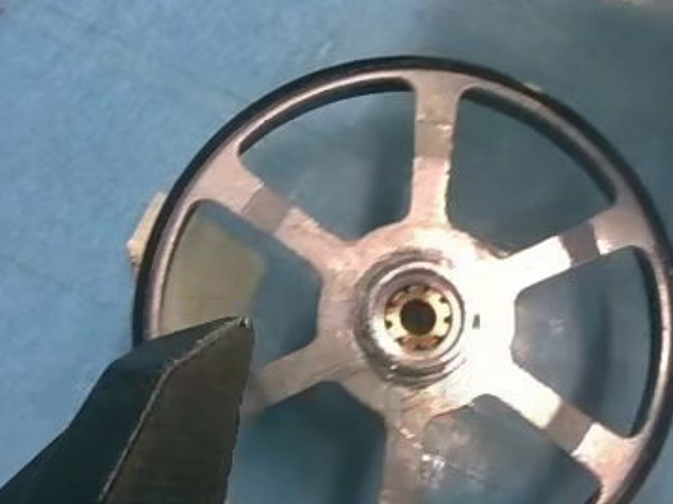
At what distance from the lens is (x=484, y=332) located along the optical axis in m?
0.11

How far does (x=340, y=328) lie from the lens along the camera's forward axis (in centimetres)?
11.4

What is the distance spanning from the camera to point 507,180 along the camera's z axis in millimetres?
141

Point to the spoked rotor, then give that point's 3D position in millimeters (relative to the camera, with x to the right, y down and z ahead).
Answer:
[418, 315], at (13, 10, 113)

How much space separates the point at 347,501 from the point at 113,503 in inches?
2.74

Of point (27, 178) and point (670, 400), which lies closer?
point (670, 400)

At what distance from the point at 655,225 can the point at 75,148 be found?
0.10 m

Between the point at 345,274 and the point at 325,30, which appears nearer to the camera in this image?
the point at 345,274

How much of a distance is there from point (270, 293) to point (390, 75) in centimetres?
4.5

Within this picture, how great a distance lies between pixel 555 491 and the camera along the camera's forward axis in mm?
131

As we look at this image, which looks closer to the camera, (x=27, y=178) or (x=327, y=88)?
(x=327, y=88)

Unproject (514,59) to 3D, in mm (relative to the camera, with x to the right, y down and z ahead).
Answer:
(36, -39, 146)

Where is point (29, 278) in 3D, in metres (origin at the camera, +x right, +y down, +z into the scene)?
(-0.055, 0.005, 0.139)

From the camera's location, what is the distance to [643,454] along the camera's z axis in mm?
109

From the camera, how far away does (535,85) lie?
145 millimetres

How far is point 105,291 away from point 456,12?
0.09 metres

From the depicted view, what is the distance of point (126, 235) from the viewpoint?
13.9cm

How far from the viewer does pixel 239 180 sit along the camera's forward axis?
123 mm
